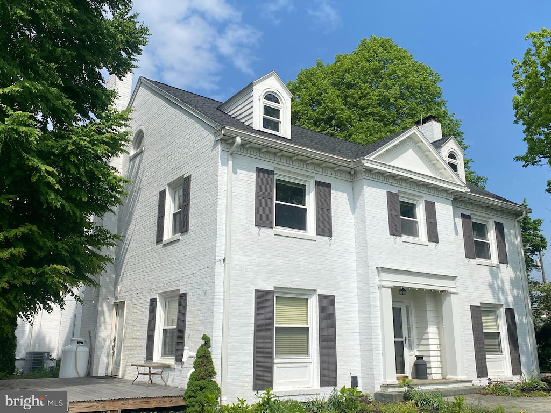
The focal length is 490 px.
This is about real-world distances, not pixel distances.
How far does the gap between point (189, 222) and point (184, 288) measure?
1.77m

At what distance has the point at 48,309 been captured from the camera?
43.8 ft

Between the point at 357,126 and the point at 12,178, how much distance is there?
20.1 meters

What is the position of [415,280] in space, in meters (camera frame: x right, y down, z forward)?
(4.19, 2.23, 14.71)

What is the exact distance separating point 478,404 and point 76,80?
45.9ft

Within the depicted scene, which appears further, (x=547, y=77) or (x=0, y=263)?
(x=547, y=77)

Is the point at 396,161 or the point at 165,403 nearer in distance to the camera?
the point at 165,403

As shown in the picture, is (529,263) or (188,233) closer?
(188,233)

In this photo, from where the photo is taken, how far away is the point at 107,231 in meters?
14.3

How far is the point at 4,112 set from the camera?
38.3 feet

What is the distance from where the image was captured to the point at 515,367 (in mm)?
17266

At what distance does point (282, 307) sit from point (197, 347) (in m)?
2.39

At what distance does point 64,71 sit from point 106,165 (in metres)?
3.08

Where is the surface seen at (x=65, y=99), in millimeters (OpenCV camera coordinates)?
(-5302, -2709, 12383)

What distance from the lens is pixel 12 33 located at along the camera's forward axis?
39.4ft

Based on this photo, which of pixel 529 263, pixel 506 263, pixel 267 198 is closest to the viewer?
pixel 267 198

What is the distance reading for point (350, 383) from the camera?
13.1 meters

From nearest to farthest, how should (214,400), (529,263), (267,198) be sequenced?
(214,400) → (267,198) → (529,263)

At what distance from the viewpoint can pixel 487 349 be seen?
17.0 metres

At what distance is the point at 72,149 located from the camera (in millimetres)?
11656

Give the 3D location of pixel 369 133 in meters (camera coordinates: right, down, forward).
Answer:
(5.29, -4.14, 27.64)

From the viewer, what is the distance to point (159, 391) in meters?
11.5

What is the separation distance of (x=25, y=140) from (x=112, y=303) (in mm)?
7700
